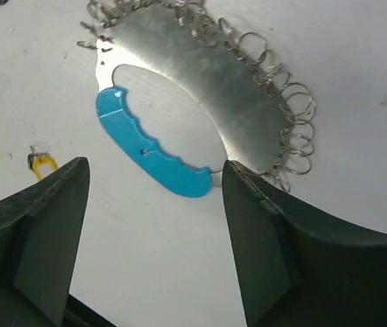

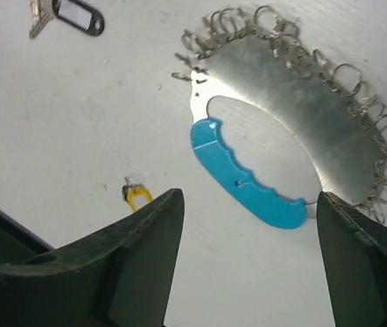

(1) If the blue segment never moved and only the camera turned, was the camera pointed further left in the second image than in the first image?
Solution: Yes.
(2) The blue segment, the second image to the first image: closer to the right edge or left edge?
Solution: Left edge.
